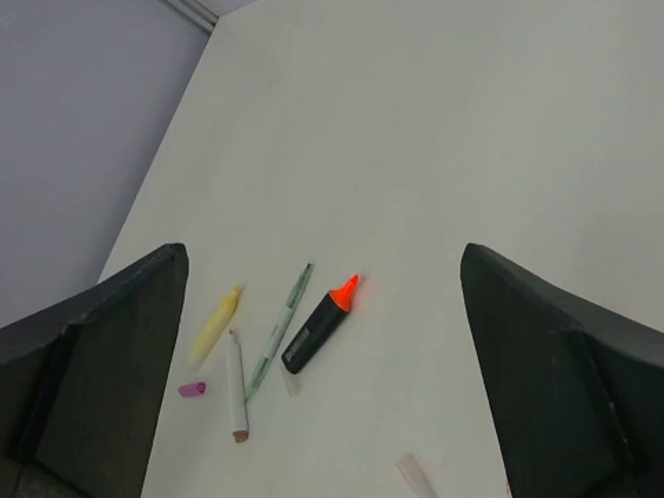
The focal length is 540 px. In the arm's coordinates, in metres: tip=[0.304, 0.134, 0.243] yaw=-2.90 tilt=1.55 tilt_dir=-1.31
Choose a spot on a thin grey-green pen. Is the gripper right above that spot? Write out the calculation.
Thin grey-green pen: pixel (298, 290)
Where the gripper would land: (618, 425)
Offset right in the image: about -0.236 m
Offset up in the image: about 0.160 m
Image right, in the arm's axes = (cos(yaw), sin(yaw)) = (cos(-2.90), sin(-2.90)) = (-0.971, -0.239)
Image up, in the arm's axes = (-sin(yaw), cos(yaw)) = (0.239, -0.971)
Move = offset right * image right + offset up * image up = -0.236 * (-0.971, -0.239) + 0.160 * (0.239, -0.971) = (0.267, -0.099) m
Goal = tip + move = (0.304, 0.134) + (0.267, -0.099) = (0.571, 0.035) m
Distance to move = sqrt(0.267^2 + (-0.099)^2) = 0.285 m
Lined up (within 0.02 m)? 0.285 >= 0.02, so no
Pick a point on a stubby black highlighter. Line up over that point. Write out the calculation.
Stubby black highlighter: pixel (334, 306)
Where the gripper would land: (618, 425)
Offset right in the image: about -0.184 m
Offset up in the image: about 0.124 m
Image right, in the arm's axes = (cos(yaw), sin(yaw)) = (cos(-2.90), sin(-2.90)) = (-0.971, -0.239)
Image up, in the arm's axes = (-sin(yaw), cos(yaw)) = (0.239, -0.971)
Move = offset right * image right + offset up * image up = -0.184 * (-0.971, -0.239) + 0.124 * (0.239, -0.971) = (0.208, -0.076) m
Goal = tip + move = (0.304, 0.134) + (0.208, -0.076) = (0.512, 0.058) m
Distance to move = sqrt(0.208^2 + (-0.076)^2) = 0.221 m
Lined up already (within 0.02 m)? 0.221 >= 0.02, so no
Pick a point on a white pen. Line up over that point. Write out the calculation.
White pen: pixel (233, 356)
Where the gripper would land: (618, 425)
Offset right in the image: about -0.321 m
Offset up in the image: about 0.119 m
Image right, in the arm's axes = (cos(yaw), sin(yaw)) = (cos(-2.90), sin(-2.90)) = (-0.971, -0.239)
Image up, in the arm's axes = (-sin(yaw), cos(yaw)) = (0.239, -0.971)
Move = offset right * image right + offset up * image up = -0.321 * (-0.971, -0.239) + 0.119 * (0.239, -0.971) = (0.340, -0.039) m
Goal = tip + move = (0.304, 0.134) + (0.340, -0.039) = (0.644, 0.095) m
Distance to move = sqrt(0.340^2 + (-0.039)^2) = 0.342 m
Lined up already (within 0.02 m)? 0.342 >= 0.02, so no
